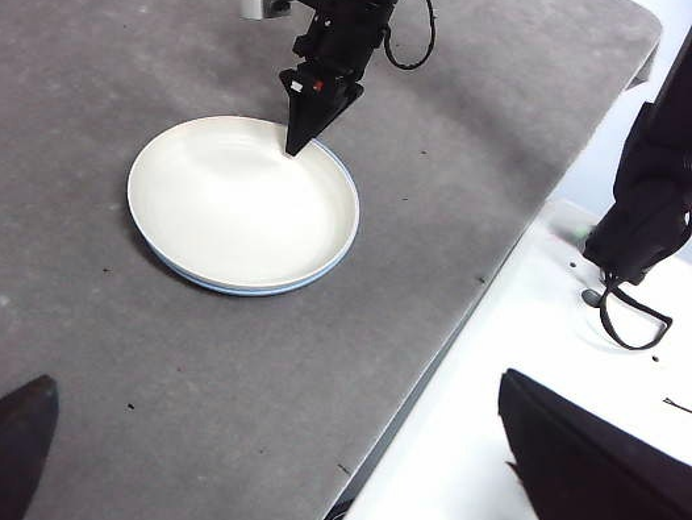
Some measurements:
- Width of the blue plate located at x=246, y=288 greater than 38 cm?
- no
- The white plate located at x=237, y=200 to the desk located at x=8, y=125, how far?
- Just about 23.8 cm.
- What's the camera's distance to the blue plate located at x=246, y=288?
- The blue plate located at x=246, y=288 sits about 48.8 cm away.
